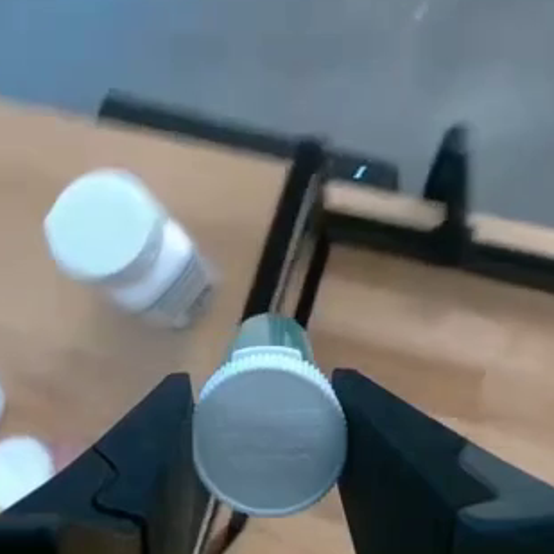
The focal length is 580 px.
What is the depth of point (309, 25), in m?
1.430
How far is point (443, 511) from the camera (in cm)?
6.1
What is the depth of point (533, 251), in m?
0.379
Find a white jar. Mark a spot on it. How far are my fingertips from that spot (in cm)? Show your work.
Where the fingertips would meet: pixel (268, 397), depth ≈ 10.9 cm
White jar: pixel (121, 248), depth ≈ 20.0 cm
Ahead = object depth - fingertip depth = 20.0 - 10.9 = 9.1 cm
Right of the fingertips ≈ -4.2 cm
Down from the fingertips ≈ -3.6 cm
Distance = √(ahead² + right² + down²) = √(9.1² + (-4.2)² + (-3.6)²) = 10.6 cm
